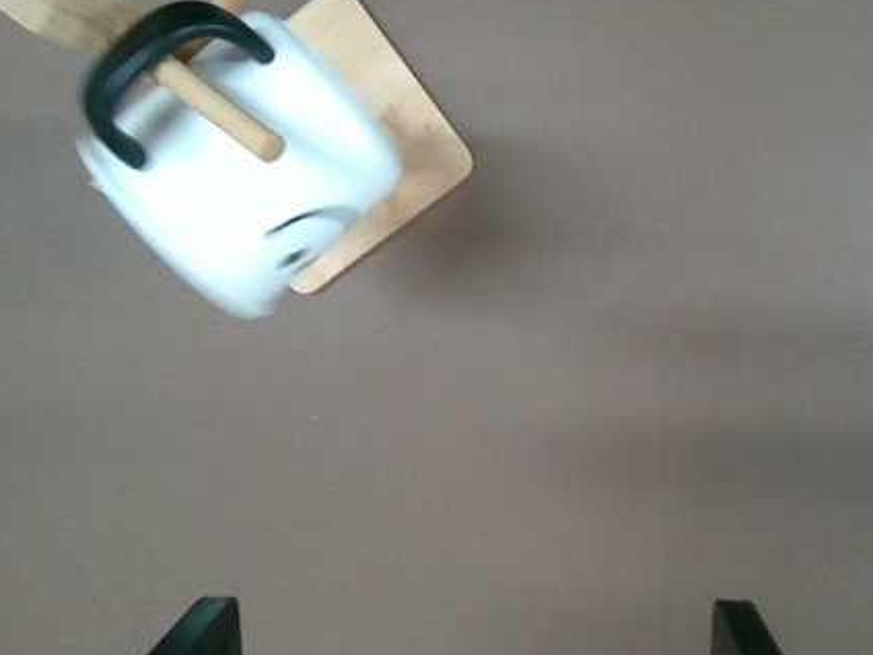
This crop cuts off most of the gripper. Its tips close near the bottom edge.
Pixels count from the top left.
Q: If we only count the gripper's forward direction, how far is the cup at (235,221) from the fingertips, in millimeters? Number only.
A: 127
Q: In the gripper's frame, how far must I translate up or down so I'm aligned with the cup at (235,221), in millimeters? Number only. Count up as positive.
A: 94
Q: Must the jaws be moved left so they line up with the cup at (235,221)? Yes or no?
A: Yes.
